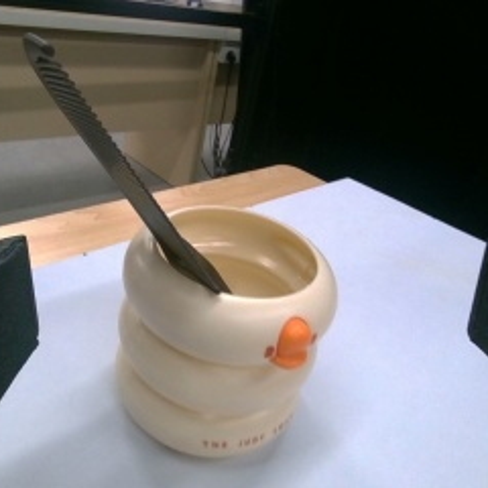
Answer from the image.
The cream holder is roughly 93 mm across.
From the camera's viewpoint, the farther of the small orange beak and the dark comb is the small orange beak.
